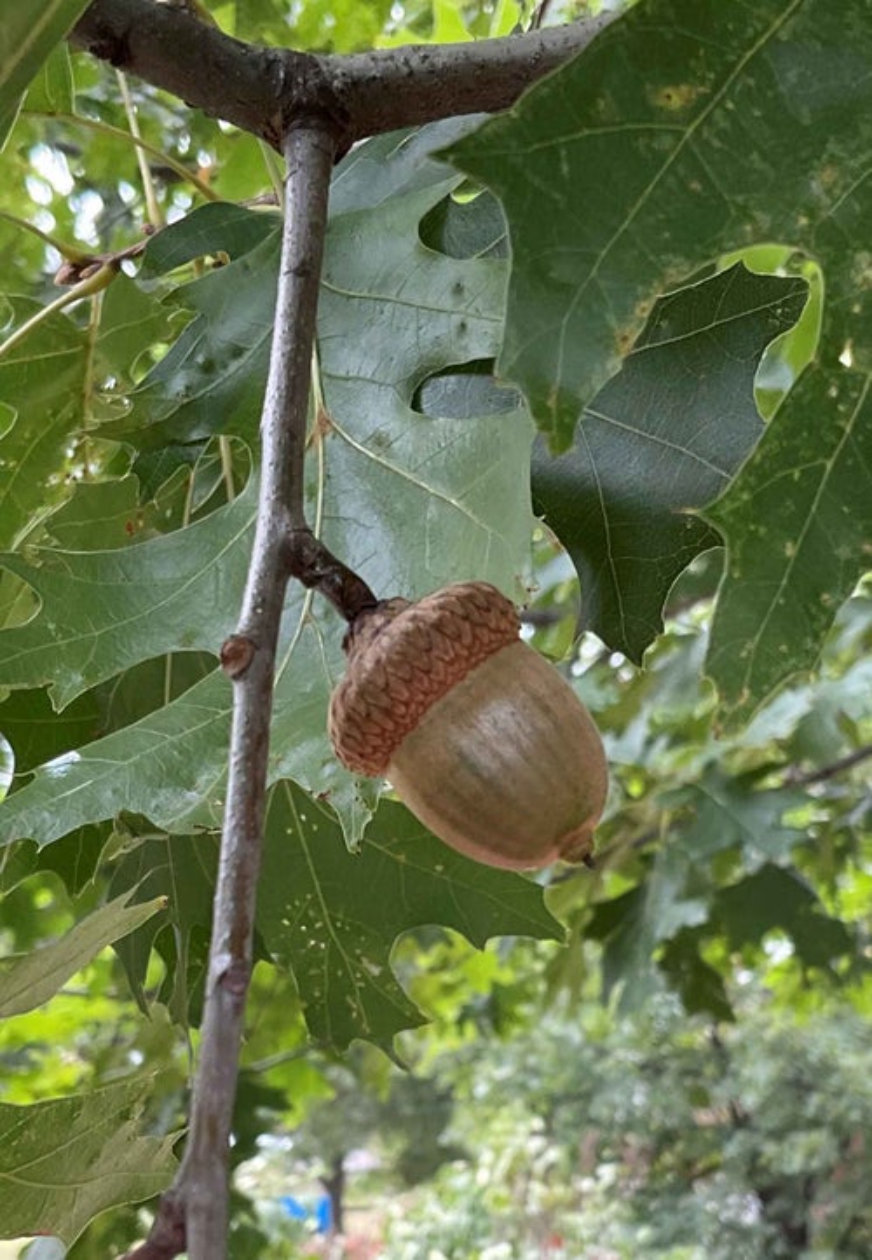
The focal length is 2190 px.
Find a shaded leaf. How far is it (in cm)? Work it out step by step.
Location: (663, 447)
Endpoints: (583, 622), (743, 269)
Size in the image = sqrt((743 - 583)^2 + (622 - 269)^2) = 388 px
Physical size: about 3.8 cm
Distance from the camera = focal length * physical size / size in the image = 2190 * 3.8 / 388 = 21.4 cm
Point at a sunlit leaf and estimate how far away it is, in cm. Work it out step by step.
Location: (370, 911)
Endpoints: (258, 911), (545, 908)
Size in the image = sqrt((545 - 258)^2 + (911 - 908)^2) = 287 px
Physical size: about 3.5 cm
Distance from the camera = focal length * physical size / size in the image = 2190 * 3.5 / 287 = 26.7 cm
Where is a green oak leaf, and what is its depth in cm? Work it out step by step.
Location: (367, 381)
Endpoints: (252, 213), (513, 590)
Size in the image = sqrt((513 - 252)^2 + (590 - 213)^2) = 459 px
Physical size: about 4.6 cm
Distance from the camera = focal length * physical size / size in the image = 2190 * 4.6 / 459 = 21.9 cm
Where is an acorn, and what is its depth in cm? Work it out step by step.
Location: (470, 728)
Endpoints: (365, 613), (588, 857)
Size in the image = sqrt((588 - 365)^2 + (857 - 613)^2) = 331 px
Physical size: about 2.8 cm
Distance from the camera = focal length * physical size / size in the image = 2190 * 2.8 / 331 = 18.5 cm
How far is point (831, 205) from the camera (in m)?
0.175
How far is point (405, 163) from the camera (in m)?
0.235
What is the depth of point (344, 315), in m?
0.224
